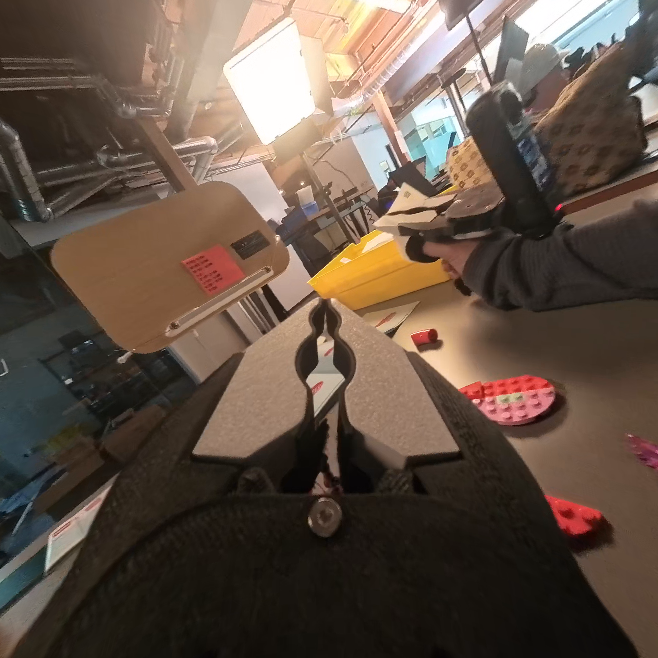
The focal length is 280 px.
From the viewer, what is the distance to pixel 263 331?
482.1 cm

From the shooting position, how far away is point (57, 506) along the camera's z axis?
6.969 ft

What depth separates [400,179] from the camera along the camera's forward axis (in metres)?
2.214

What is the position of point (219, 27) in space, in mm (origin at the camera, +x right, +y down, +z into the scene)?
(-858, -2351, 2156)

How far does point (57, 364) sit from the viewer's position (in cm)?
365.6

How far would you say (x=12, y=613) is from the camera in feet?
0.937

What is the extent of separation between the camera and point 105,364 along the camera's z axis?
388.9 centimetres

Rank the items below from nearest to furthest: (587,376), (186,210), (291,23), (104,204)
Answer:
(587,376)
(186,210)
(291,23)
(104,204)

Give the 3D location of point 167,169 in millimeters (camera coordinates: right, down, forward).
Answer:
(-1620, -1599, 2767)

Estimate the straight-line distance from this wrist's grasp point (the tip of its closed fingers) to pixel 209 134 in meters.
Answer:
4.616

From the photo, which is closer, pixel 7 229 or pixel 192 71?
pixel 192 71

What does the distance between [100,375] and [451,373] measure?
4.920 metres

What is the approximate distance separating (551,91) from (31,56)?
356.9cm

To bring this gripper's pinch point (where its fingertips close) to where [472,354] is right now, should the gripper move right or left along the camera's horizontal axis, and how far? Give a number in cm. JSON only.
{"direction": "right", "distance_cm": 13.0}

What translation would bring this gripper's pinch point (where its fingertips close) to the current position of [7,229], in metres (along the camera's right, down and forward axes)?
(-2.946, -0.899, 2.374)

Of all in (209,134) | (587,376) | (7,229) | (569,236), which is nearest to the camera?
(587,376)

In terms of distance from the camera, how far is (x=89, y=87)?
2237 millimetres

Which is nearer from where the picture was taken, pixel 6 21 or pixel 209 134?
pixel 6 21

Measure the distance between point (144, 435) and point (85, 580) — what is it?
2.939m

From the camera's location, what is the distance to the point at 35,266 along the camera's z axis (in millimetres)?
3347

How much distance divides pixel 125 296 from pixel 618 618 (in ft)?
1.867

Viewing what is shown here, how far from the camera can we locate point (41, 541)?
41.1 cm

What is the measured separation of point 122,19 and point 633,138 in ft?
11.009

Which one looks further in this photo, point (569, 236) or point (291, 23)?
point (291, 23)

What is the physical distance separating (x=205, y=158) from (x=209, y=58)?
1265 mm

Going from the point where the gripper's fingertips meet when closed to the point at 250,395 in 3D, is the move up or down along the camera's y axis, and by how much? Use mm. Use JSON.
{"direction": "down", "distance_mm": 34}

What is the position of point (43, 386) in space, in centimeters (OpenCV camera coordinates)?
(-367.5, 74.3, 355.2)
